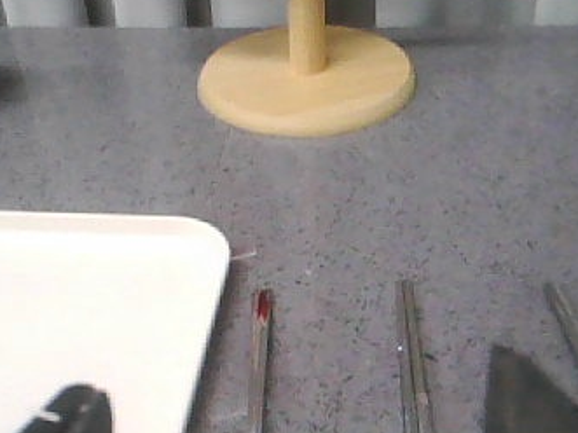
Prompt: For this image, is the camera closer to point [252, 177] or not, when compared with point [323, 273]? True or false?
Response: False

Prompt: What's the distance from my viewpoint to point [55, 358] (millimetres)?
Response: 387 mm

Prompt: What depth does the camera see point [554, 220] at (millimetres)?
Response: 453 mm

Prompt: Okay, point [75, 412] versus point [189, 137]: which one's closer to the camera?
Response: Point [75, 412]

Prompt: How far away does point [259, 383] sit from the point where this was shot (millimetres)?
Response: 369 mm

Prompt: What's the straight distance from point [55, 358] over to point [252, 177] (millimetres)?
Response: 163 mm

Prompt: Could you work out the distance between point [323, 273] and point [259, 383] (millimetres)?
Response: 78 mm

